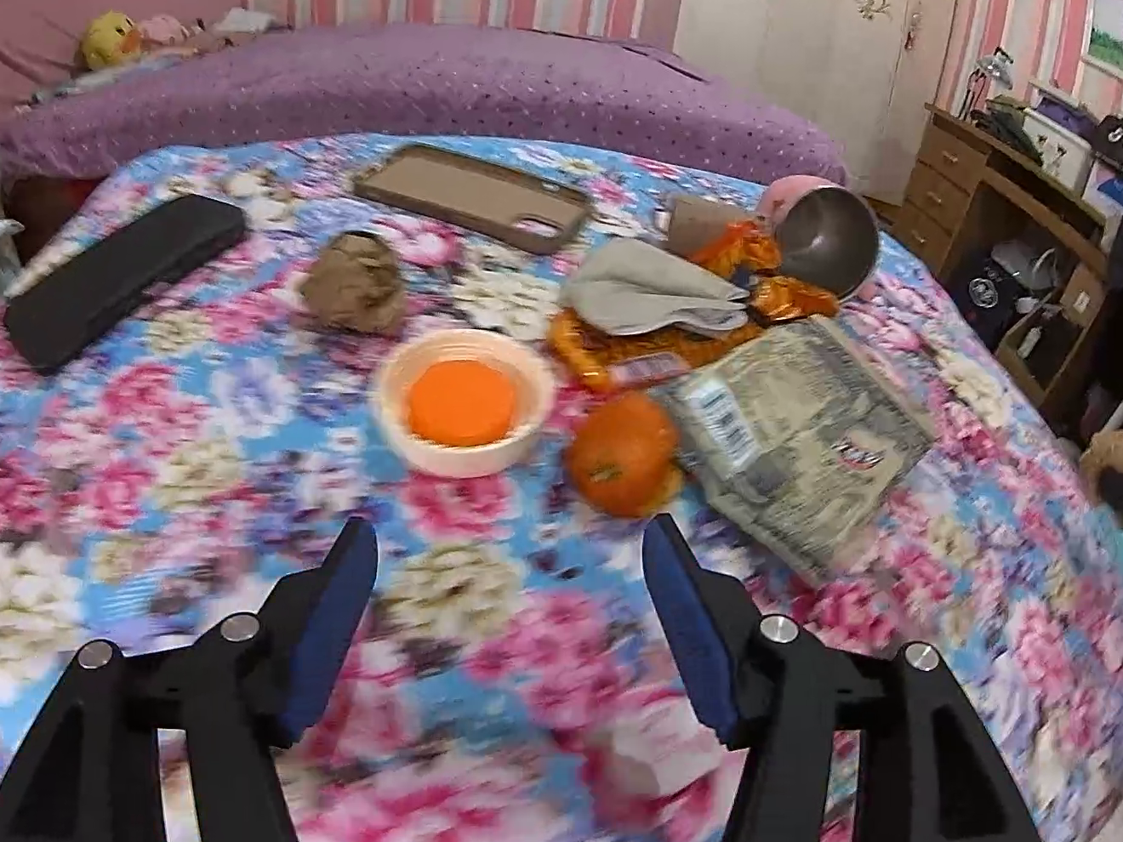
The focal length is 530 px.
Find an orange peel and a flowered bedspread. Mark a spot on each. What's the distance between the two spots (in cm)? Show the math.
Orange peel: pixel (623, 455), depth ≈ 15.1 cm
Flowered bedspread: pixel (82, 493), depth ≈ 13.8 cm
Difference in the image plane ≈ 18.3 cm
Depth difference = 15.1 − 13.8 = 1.3 cm
Distance = √(difference in the image plane² + depth difference²) = √(18.3² + 1.3²) = 18.3 cm
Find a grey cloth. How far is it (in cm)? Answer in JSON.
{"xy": [657, 298], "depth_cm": 22.2}
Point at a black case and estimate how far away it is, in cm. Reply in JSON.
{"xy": [125, 276], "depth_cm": 21.2}
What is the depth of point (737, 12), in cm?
165.7
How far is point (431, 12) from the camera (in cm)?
216.4
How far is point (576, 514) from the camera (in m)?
0.16
